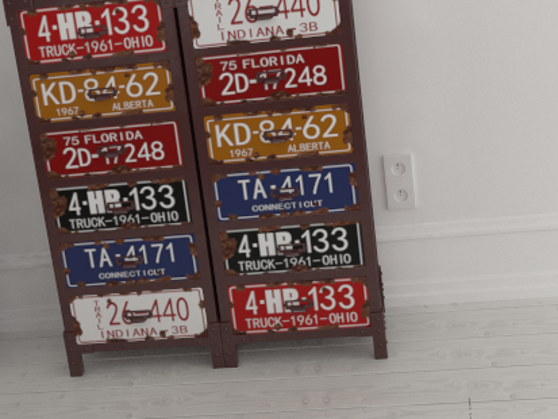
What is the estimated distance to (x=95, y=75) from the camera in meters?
2.61

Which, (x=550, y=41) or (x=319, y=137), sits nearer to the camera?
(x=319, y=137)

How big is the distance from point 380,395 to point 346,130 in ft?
1.90

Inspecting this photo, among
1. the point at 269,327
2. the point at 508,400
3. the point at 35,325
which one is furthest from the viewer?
the point at 35,325

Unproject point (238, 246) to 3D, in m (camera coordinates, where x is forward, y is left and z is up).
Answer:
(2.74, 0.09, -0.08)

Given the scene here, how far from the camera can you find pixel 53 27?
8.46 ft

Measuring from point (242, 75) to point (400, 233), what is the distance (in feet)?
2.15

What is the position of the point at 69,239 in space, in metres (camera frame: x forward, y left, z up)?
(2.76, 0.49, -0.07)

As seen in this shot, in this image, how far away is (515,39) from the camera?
282 centimetres

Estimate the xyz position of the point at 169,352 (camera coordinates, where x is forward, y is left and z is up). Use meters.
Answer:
(2.96, 0.27, -0.35)

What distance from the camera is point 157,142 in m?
2.66

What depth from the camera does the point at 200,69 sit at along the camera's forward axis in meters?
2.60

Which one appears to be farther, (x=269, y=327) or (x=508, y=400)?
(x=269, y=327)

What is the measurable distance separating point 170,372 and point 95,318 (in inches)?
8.7

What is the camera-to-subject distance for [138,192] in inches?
107

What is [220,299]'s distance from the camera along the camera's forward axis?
2794mm

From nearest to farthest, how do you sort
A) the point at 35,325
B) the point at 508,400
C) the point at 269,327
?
1. the point at 508,400
2. the point at 269,327
3. the point at 35,325

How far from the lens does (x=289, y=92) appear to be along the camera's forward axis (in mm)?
2603

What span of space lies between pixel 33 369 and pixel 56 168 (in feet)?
1.81

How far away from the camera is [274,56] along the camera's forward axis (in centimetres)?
258

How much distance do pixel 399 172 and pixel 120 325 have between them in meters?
0.77

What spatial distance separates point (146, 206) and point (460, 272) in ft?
2.71

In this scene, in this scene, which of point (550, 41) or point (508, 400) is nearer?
point (508, 400)
